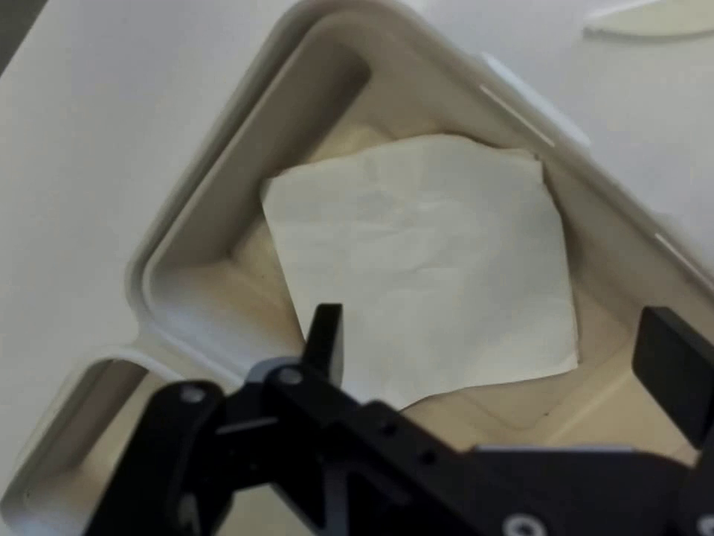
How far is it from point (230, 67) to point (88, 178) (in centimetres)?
8.0

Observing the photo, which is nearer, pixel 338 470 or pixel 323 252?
pixel 338 470

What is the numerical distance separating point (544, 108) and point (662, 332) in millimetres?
80

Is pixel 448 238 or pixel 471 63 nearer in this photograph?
pixel 471 63

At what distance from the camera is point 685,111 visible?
0.707ft

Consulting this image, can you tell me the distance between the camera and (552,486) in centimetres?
8.5

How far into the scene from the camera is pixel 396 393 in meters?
0.258

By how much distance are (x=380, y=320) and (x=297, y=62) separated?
11.9 cm

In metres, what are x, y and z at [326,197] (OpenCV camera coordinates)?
(-0.012, -0.029, 0.230)

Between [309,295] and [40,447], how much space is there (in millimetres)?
142

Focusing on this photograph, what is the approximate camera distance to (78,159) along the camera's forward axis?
0.240 meters

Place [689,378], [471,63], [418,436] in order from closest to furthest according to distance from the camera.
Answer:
[418,436]
[689,378]
[471,63]

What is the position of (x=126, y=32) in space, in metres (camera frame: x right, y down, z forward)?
(-0.090, -0.093, 0.220)

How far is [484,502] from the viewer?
0.235 feet

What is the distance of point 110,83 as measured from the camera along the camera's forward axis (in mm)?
228

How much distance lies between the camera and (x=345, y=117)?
22.4cm

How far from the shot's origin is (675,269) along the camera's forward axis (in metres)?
0.203

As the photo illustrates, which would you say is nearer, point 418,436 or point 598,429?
point 418,436

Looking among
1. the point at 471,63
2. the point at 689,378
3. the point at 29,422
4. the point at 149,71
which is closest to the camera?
the point at 689,378

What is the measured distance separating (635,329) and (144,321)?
216 mm

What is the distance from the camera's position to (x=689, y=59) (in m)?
0.208

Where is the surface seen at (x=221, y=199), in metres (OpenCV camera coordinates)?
(-0.052, -0.027, 0.214)

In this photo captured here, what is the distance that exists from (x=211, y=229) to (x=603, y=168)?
15.1 cm
